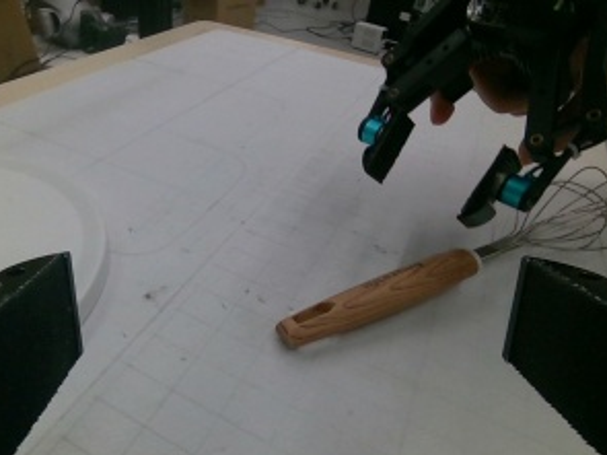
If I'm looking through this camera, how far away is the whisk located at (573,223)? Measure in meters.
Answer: 0.33 m
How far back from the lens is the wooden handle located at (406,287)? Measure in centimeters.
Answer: 23 cm
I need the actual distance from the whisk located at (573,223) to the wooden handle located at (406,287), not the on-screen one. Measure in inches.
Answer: 8 in
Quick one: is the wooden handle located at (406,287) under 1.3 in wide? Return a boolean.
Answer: true
